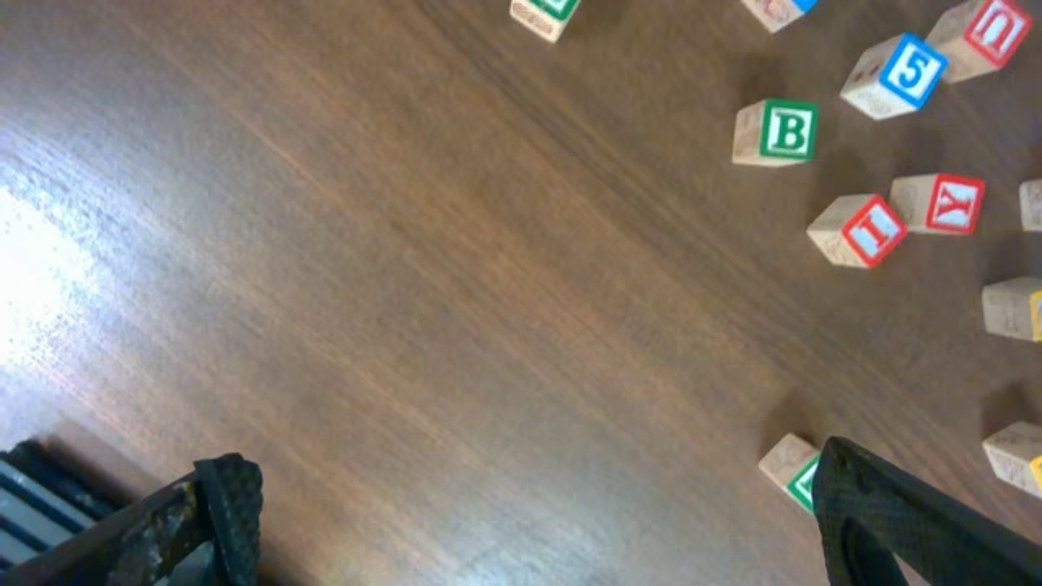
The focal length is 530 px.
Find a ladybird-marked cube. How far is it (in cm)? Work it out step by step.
Position in the image: (899, 70)
Edge pixels: (862, 56), (927, 99)
Size in the image = sqrt((927 - 862)**2 + (99 - 56)**2) = 78 px
Real size ~ 4.3 cm
Distance from the camera = focal length * real size / size in the image = 530 * 4.3 / 78 = 29.2 cm
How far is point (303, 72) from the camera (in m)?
0.285
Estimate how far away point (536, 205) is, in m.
0.304
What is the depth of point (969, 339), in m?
0.337
